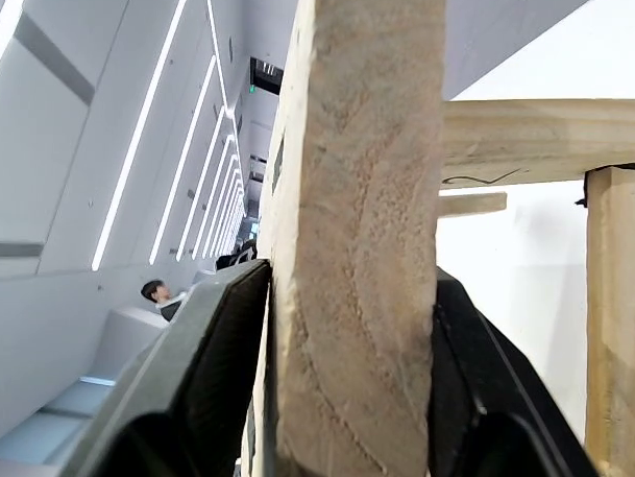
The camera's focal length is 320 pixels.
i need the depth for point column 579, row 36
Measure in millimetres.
About 307 millimetres.
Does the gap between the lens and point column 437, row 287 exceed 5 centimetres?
yes
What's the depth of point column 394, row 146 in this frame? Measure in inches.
Point column 394, row 146 sits about 2.7 inches away.
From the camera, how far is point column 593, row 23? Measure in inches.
The depth is 11.6 inches.
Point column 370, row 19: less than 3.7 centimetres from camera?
no
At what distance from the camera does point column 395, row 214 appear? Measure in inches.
Somewhere near 2.6 inches.
